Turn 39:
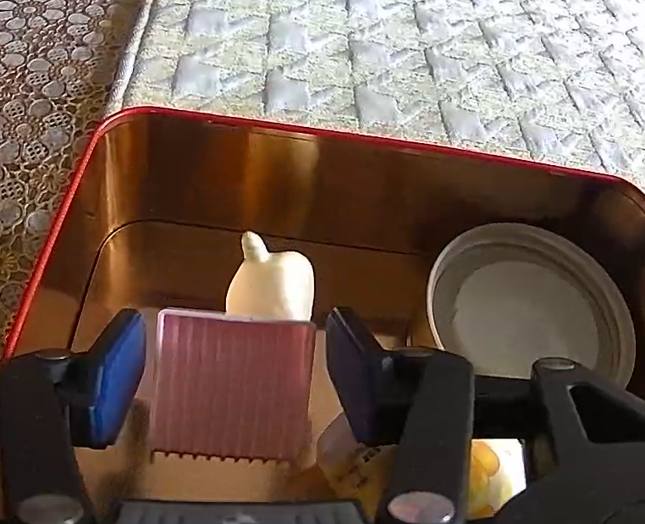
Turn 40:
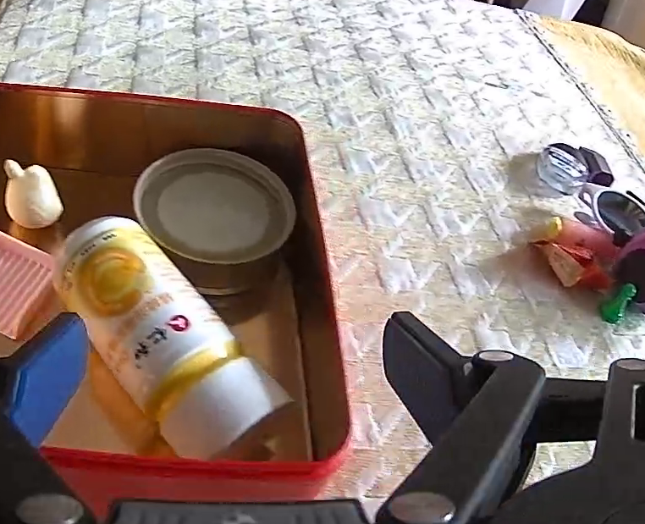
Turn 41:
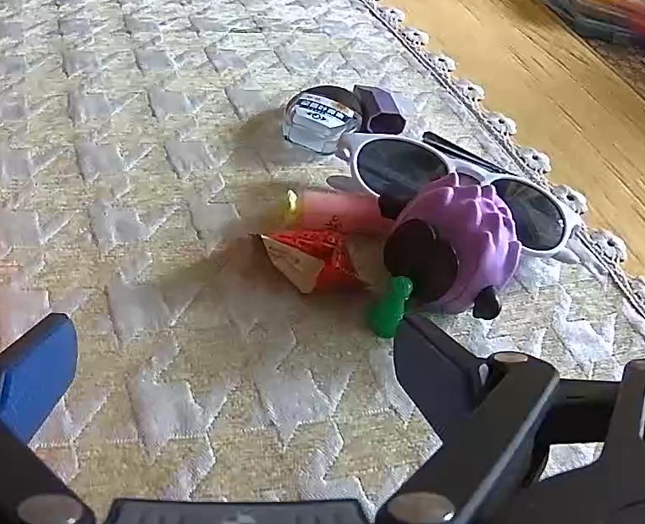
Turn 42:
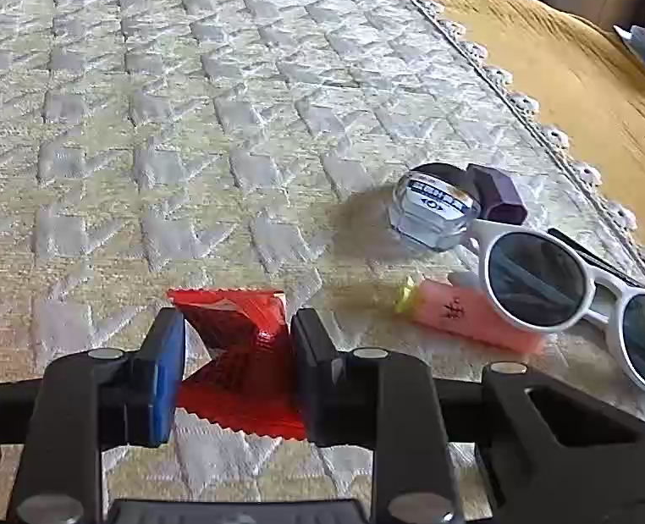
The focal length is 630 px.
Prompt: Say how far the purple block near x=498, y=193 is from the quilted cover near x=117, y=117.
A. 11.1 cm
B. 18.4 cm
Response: B

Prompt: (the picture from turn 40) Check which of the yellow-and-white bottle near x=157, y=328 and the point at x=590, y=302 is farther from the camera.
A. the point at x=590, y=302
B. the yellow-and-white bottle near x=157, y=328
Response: A

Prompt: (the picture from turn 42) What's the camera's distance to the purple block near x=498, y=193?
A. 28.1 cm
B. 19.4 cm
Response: A

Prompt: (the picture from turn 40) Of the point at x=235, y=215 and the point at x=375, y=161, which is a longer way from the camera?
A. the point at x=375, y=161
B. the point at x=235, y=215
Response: A

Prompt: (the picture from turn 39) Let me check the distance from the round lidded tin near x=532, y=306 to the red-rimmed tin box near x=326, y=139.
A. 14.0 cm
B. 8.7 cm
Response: B

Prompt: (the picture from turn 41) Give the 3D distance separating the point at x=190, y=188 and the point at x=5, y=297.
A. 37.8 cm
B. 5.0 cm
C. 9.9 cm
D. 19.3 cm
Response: C

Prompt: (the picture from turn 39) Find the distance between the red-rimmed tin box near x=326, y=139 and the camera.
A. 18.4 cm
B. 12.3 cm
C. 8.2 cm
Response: A

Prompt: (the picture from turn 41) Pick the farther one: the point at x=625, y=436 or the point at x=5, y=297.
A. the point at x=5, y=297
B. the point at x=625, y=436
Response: A

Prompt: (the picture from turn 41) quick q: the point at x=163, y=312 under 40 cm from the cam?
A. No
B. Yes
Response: B

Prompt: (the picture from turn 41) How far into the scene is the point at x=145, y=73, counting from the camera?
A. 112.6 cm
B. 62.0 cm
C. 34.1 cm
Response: C

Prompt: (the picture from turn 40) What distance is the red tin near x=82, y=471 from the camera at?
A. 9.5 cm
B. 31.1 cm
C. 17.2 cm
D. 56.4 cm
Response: C

